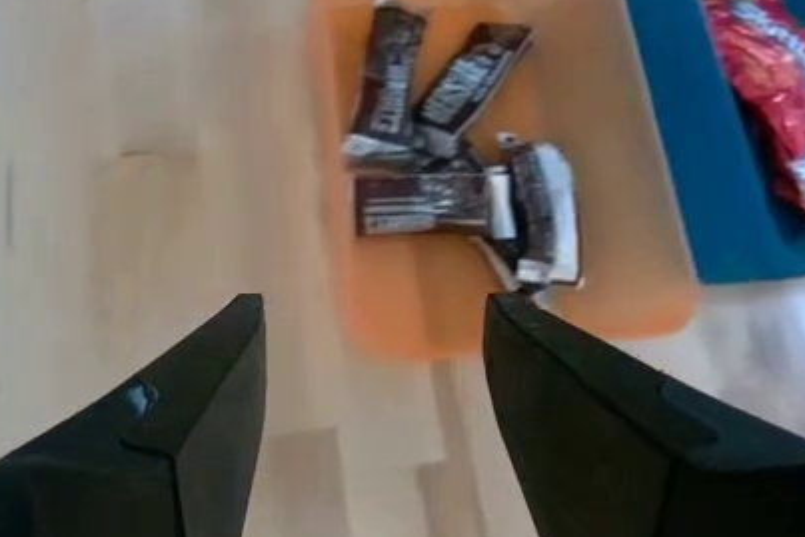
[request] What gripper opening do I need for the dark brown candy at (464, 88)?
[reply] 1.0 in.
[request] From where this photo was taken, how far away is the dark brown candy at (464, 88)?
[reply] 11.7 in.
